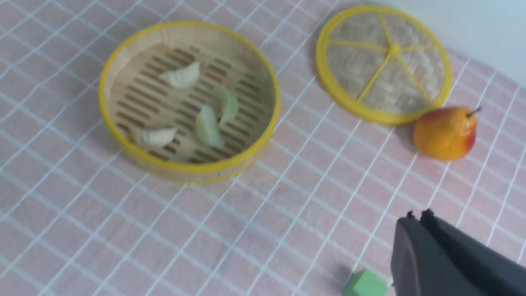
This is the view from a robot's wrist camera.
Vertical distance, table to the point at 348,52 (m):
0.022
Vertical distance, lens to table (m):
0.483
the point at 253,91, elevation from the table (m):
0.026
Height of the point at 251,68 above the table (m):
0.029
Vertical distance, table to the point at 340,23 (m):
0.018
